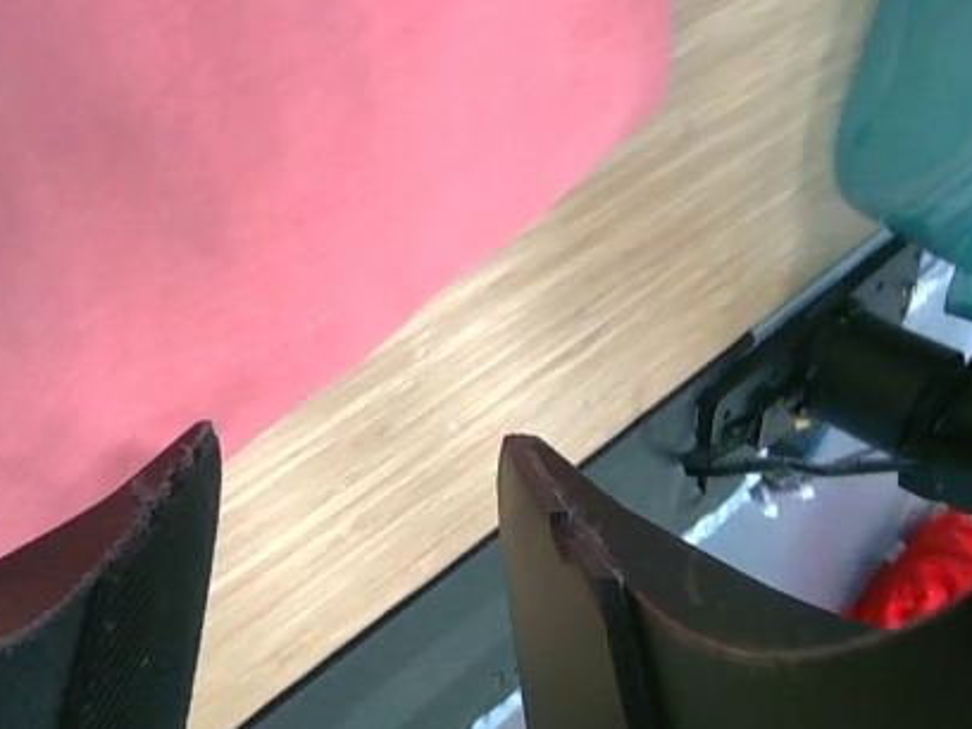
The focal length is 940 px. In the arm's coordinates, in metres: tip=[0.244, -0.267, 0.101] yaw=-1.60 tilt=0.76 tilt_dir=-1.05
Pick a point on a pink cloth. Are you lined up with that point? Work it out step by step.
Pink cloth: pixel (75, 96)
Going straight down, the gripper lands at: (151, 285)
Gap right in the picture ≈ -0.010 m
Gap up in the picture ≈ 0.043 m
Picture right, in the arm's axes = (cos(yaw), sin(yaw)) = (cos(-1.60), sin(-1.60)) = (-0.029, -1.000)
Picture up, in the arm's axes = (-sin(yaw), cos(yaw)) = (1.000, -0.029)
Move = gap right * picture right + gap up * picture up = -0.010 * (-0.029, -1.000) + 0.043 * (1.000, -0.029) = (0.043, 0.009) m
Target = tip + move = (0.244, -0.267) + (0.043, 0.009) = (0.287, -0.258) m
Distance to move = sqrt(0.043^2 + 0.009^2) = 0.044 m
Lined up (within 0.02 m)? 0.044 >= 0.02, so no
